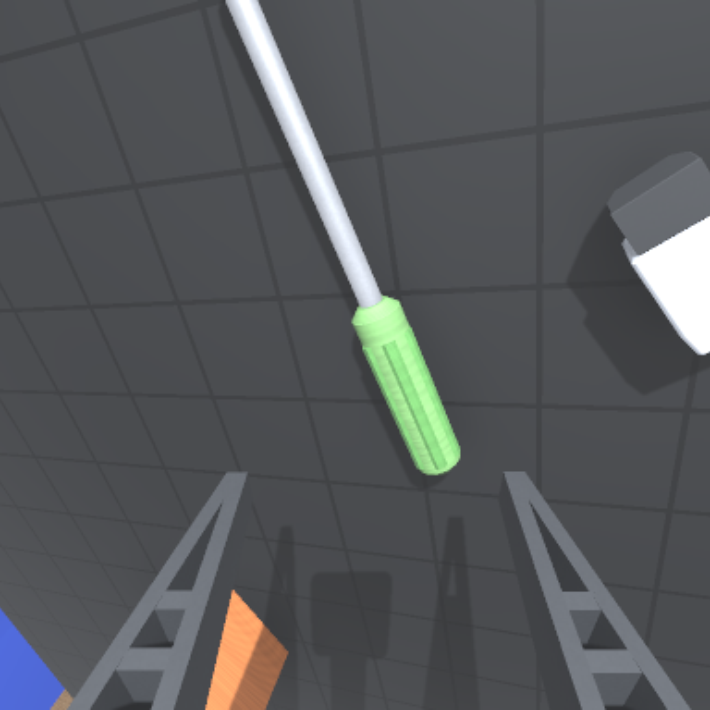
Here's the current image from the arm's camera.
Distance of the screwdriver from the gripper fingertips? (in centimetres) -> 4.5 centimeters.
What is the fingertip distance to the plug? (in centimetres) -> It measures 8.1 centimeters.
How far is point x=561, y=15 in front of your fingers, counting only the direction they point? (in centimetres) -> Roughly 4.4 centimeters.
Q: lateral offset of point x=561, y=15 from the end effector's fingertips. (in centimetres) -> About 3.6 centimeters to the right.
